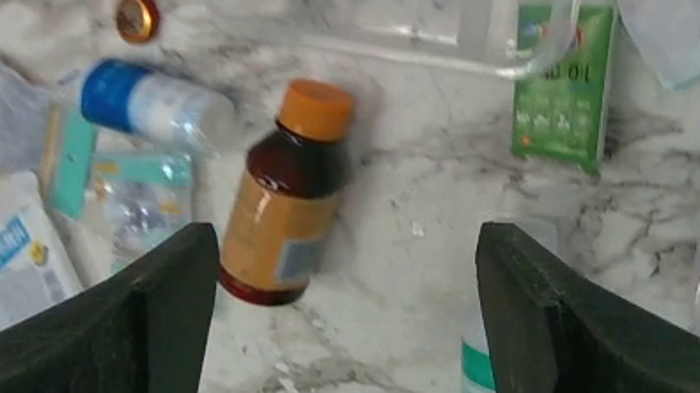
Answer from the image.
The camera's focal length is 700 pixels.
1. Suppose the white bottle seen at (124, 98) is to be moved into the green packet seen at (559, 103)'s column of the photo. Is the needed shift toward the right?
yes
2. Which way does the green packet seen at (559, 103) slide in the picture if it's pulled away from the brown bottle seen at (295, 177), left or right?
right
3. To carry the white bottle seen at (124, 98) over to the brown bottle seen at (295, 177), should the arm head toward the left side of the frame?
no
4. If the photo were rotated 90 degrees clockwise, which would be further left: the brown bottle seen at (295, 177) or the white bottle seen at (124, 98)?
the brown bottle
